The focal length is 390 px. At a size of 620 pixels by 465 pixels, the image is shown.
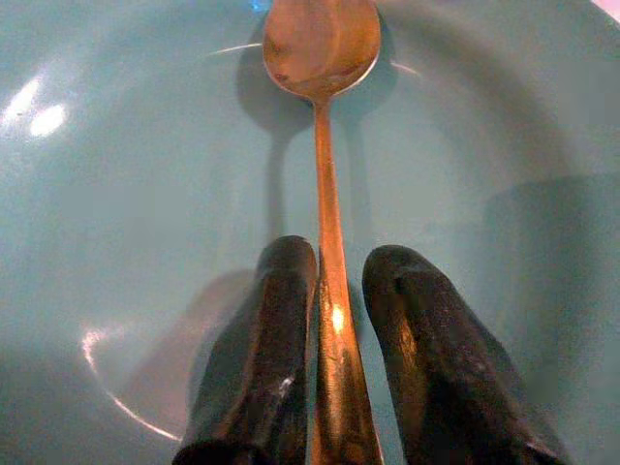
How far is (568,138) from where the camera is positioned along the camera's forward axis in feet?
0.35

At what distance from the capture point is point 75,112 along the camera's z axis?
0.13 m

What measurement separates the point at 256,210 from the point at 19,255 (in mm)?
69

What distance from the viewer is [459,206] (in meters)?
0.12

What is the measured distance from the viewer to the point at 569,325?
0.10 meters

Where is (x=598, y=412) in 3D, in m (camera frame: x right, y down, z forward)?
(0.064, 0.040, 0.085)

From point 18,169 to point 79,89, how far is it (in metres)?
0.03

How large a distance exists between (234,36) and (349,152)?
0.06 m

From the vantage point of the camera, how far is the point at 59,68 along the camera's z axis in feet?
0.41

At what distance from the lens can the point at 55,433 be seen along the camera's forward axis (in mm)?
94

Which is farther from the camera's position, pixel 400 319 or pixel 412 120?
pixel 412 120

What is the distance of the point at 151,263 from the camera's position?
115 mm

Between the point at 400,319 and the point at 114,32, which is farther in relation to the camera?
the point at 114,32

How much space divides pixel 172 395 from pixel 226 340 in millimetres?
47

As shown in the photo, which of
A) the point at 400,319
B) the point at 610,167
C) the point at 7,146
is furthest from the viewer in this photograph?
the point at 7,146

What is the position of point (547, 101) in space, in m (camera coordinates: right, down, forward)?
(0.068, -0.036, 0.110)

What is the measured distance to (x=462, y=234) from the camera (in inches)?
4.49
